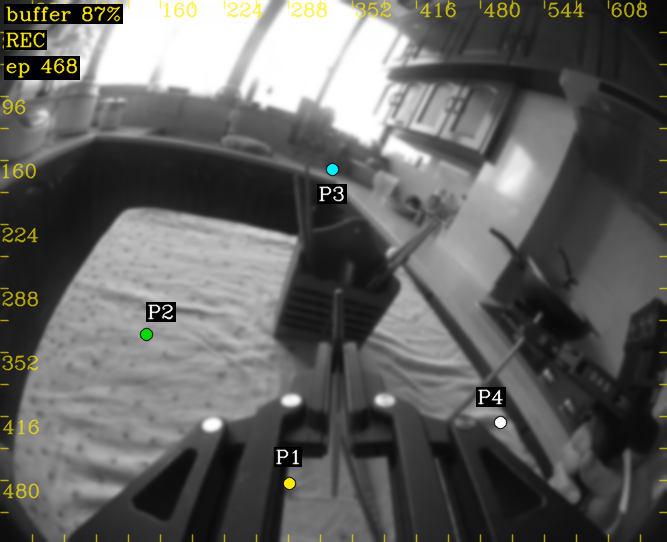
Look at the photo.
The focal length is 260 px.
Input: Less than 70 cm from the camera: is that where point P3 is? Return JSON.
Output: {"result": false}
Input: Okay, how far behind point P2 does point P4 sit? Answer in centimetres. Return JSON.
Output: {"result_cm": 6.8}
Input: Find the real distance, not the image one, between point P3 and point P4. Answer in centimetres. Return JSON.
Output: {"result_cm": 173.2}
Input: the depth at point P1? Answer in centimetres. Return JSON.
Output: {"result_cm": 22.0}
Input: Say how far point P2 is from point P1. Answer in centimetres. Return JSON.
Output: {"result_cm": 26.9}
